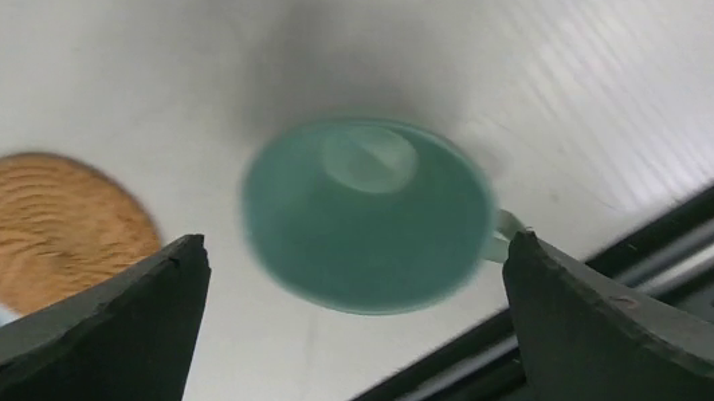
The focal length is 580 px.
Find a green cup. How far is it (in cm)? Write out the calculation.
Location: (368, 213)
Endpoints: (303, 126), (433, 303)
Span in the image = sqrt((433 - 303)**2 + (303 - 126)**2) = 220 px
True span ~ 9.3 cm
Distance = focal length * true span / span in the image = 580 * 9.3 / 220 = 24.5 cm
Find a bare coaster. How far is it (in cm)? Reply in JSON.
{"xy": [53, 228], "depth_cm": 29.3}
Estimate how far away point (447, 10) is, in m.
0.238
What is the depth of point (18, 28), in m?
0.249
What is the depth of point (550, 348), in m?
0.115
